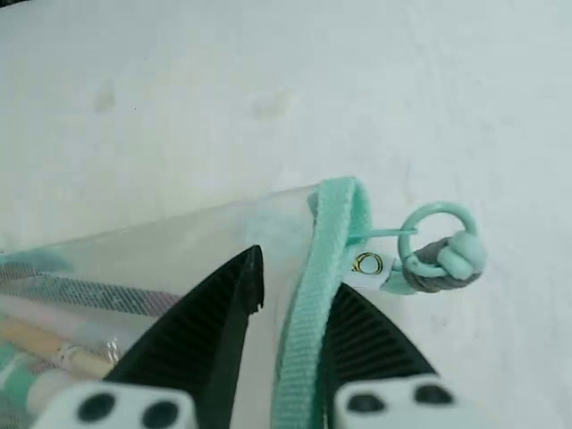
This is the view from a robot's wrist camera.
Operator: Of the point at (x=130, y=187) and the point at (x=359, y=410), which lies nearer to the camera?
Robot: point at (x=359, y=410)
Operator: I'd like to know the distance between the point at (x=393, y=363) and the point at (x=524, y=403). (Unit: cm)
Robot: 12.3
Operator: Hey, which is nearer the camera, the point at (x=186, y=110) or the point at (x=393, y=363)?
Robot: point at (x=393, y=363)
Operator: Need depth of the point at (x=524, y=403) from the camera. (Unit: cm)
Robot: 17.3
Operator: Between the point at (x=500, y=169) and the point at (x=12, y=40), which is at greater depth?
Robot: point at (x=12, y=40)
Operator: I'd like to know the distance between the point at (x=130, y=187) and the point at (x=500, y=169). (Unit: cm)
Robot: 20.4
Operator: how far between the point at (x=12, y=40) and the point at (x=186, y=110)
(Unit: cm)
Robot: 15.9
